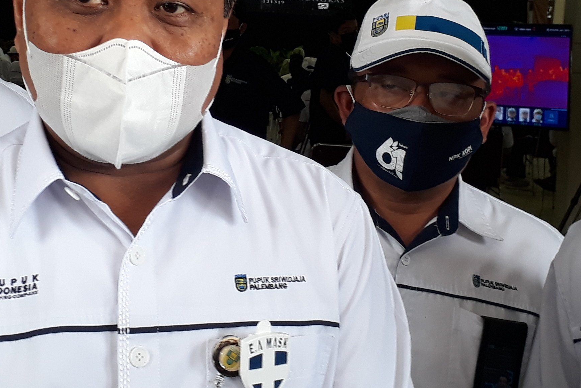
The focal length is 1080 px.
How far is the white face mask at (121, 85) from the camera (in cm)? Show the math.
Endpoints: (27, 69), (209, 113)
True size ~ 14.2 cm
Size in the image = sqrt((209 - 27)**2 + (113 - 69)**2) = 187 px
Depth = focal length * true size / size in the image = 1080 * 14.2 / 187 = 82.0 cm
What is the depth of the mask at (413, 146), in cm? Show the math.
Endpoints: (346, 129), (482, 140)
True size ~ 16.2 cm
Size in the image = sqrt((482 - 346)**2 + (140 - 129)**2) = 136 px
Depth = focal length * true size / size in the image = 1080 * 16.2 / 136 = 128.6 cm
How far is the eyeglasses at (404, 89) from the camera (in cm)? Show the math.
Endpoints: (357, 80), (485, 94)
True size ~ 15.7 cm
Size in the image = sqrt((485 - 357)**2 + (94 - 80)**2) = 129 px
Depth = focal length * true size / size in the image = 1080 * 15.7 / 129 = 131.4 cm
